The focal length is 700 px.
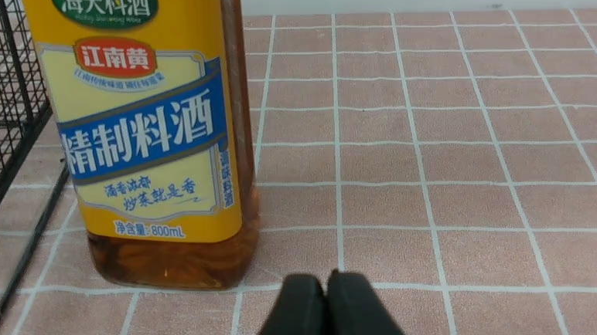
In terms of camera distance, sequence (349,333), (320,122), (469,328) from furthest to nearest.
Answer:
(320,122) > (469,328) > (349,333)

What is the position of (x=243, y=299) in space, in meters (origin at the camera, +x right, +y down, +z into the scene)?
(-0.025, 0.062, 0.330)

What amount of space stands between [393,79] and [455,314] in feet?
0.70

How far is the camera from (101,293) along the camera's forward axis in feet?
1.13

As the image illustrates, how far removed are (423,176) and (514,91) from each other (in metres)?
0.11

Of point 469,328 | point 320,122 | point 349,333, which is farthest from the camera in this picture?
point 320,122

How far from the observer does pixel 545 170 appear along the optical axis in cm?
40.9

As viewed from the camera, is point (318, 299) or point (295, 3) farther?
point (295, 3)

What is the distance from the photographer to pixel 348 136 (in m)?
0.44

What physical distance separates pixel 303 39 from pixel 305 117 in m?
0.11

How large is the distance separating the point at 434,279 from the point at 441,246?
0.02 meters

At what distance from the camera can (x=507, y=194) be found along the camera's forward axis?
0.39 meters

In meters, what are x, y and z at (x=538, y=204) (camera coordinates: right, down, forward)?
(0.131, 0.020, 0.385)

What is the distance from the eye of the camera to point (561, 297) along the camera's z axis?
0.33 meters

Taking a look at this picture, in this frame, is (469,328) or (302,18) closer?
(469,328)

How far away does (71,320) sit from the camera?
32.9cm

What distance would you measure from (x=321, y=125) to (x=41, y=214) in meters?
0.18

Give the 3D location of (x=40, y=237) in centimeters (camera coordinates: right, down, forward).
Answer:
(-13.7, 3.7, 37.5)

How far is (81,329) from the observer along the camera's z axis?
0.32 meters

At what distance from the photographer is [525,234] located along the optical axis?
36.7cm

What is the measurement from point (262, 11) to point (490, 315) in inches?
13.82

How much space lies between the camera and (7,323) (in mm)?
329

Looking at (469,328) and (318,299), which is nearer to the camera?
(318,299)
